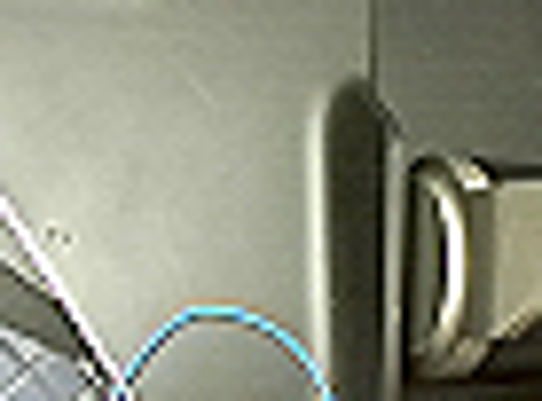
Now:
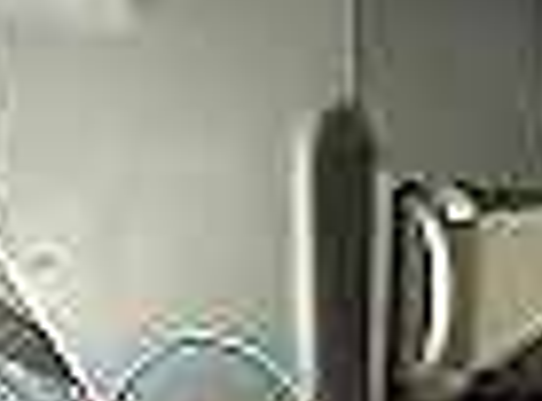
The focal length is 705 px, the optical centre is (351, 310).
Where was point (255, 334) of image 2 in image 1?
[270, 309]
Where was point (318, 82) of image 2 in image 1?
[332, 59]
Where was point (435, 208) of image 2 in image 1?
[451, 182]
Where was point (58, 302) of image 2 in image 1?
[74, 273]
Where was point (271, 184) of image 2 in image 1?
[285, 160]
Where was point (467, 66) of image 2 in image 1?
[479, 43]
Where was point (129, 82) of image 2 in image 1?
[144, 57]
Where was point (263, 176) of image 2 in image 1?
[277, 152]
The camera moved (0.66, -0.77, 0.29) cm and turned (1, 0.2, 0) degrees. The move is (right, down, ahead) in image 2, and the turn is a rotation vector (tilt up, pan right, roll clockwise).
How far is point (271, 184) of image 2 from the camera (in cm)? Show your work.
In image 1: (285, 160)
Lens distortion: small
Without the rotation = (285, 160) rotated by (-1, -0.2, 0) degrees = (283, 173)
Parallax in x = 283 - 271 = 12 px
Pixels from centre = 283 - 351 = -68 px
Depth = (focal length * move right - pixels from centre * move ahead) / parallax = (705 * 0.66 - (-68) * 0.29) / 12 = (465.3 - (-19.72)) / 12 = 485.02 / 12 = 40.4 cm
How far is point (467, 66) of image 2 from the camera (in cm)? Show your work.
In image 1: (479, 43)
Lens distortion: small
Without the rotation = (479, 43) rotated by (-1, -0.2, 0) degrees = (476, 57)
Parallax in x = 476 - 467 = 9 px, too small to triangulate
Depth by eye ~ 49.6 cm
